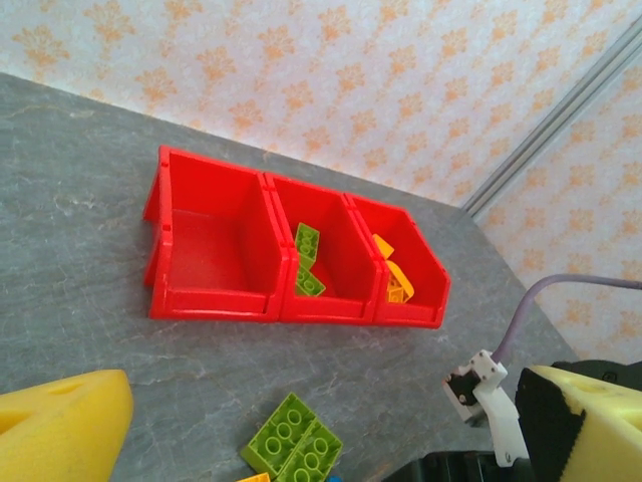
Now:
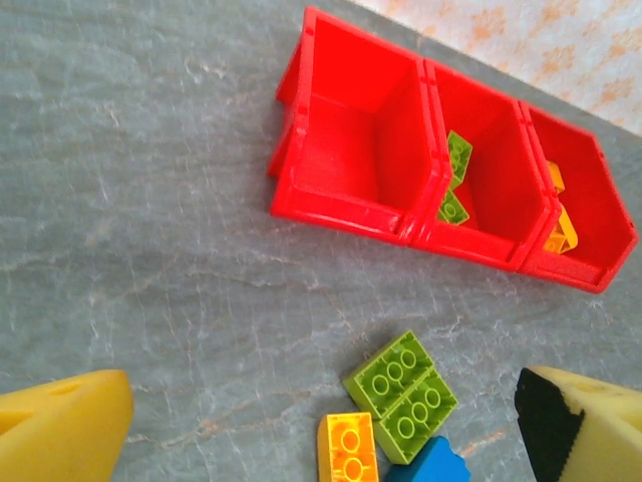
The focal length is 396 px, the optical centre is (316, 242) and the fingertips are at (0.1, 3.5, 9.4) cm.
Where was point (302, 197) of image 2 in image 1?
[178, 298]
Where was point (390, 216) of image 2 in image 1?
[258, 299]
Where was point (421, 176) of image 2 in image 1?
[276, 262]
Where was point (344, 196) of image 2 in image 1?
[216, 290]
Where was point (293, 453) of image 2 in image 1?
out of view
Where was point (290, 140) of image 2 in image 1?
[159, 252]
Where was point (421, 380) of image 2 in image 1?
[308, 432]
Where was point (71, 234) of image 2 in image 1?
out of view
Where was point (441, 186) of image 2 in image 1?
[292, 267]
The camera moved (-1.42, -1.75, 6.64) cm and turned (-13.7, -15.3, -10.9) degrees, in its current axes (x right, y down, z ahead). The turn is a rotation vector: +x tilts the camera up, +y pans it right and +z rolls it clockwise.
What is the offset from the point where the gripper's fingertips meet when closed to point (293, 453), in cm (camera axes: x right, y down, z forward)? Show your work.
Same point in image 1: out of view, so can't triangulate
Depth by eye ≈ 25.0 cm
Right of the camera ≈ -1.5 cm
Down from the camera ≈ 13.5 cm
Offset = (right, down, depth) − fingertips = (-1.5, 13.5, 25.0) − (0.1, 3.5, 9.4) = (-1.6, 10.0, 15.6) cm
Would the fingertips close on that exact spot? no
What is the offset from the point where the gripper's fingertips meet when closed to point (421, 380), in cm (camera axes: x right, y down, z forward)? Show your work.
Same point in image 1: (308, 432)
Lens distortion: small
Without the rotation = (308, 432) rotated by (13.7, 15.3, 10.9) degrees = (386, 333)
Parallax in y = 333 − 380 = -47 px
Pixels from centre = 333 − 242 = 91 px
Depth = (focal length × move down − pixels from centre × move ahead) / parallax = (396 × (-1.75) − 91 × 6.64) / (-47) = (-693 − 604.24) / (-47) = -1297.24 / (-47) = 27.6 cm
Right of the camera ≈ 7.5 cm
Down from the camera ≈ 9.7 cm
Offset = (right, down, depth) − fingertips = (7.5, 9.7, 27.6) − (0.1, 3.5, 9.4) = (7.4, 6.2, 18.2) cm
Would the fingertips close on that exact spot? no
